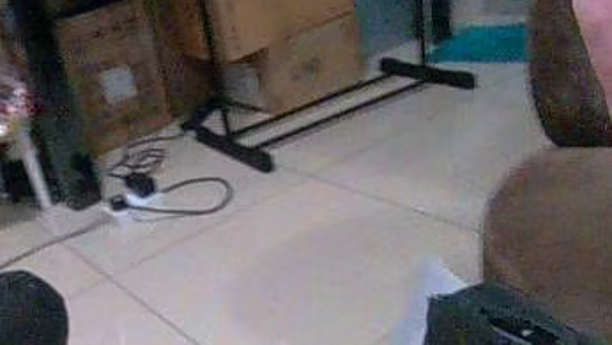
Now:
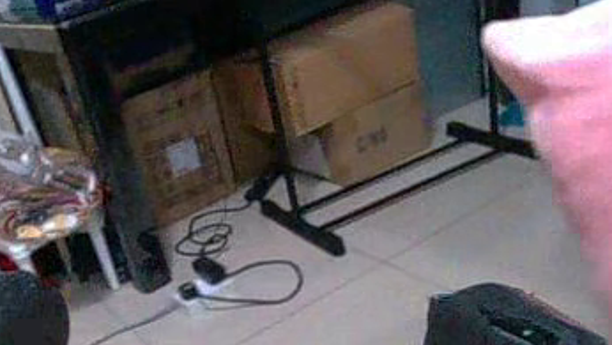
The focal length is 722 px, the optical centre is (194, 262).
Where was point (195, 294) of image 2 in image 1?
[125, 205]
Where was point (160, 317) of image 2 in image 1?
[90, 229]
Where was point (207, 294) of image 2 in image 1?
[137, 205]
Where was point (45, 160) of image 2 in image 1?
out of view
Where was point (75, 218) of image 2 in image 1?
[4, 128]
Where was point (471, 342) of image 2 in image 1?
on the gripper
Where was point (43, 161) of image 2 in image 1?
out of view
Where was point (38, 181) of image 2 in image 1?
out of view
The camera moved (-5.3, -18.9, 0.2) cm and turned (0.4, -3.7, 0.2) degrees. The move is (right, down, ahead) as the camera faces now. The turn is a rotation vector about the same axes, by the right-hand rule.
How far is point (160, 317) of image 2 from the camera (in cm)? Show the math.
Same point in image 1: (90, 229)
Lens distortion: small
Without the rotation = (90, 229) rotated by (-0.4, 3.7, -0.2) degrees = (137, 235)
Shift in y = 235 - 317 = -82 px
Pixels from centre = 235 - 262 = -27 px
Depth = (focal length · move down - pixels from centre · move ahead) / shift = (722 · (-18.9) - (-27) · 0.2) / (-82) = (-13645.8 - (-5.4)) / (-82) = -13640.4 / (-82) = 166.3 cm
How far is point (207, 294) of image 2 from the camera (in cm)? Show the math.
Same point in image 1: (137, 205)
Lens distortion: small
Without the rotation = (137, 205) rotated by (-0.4, 3.7, -0.2) degrees = (184, 210)
Shift in y = 210 - 294 = -84 px
Pixels from centre = 210 - 262 = -52 px
Depth = (focal length · move down - pixels from centre · move ahead) / shift = (722 · (-18.9) - (-52) · 0.2) / (-84) = (-13645.8 - (-10.4)) / (-84) = -13635.4 / (-84) = 162.3 cm
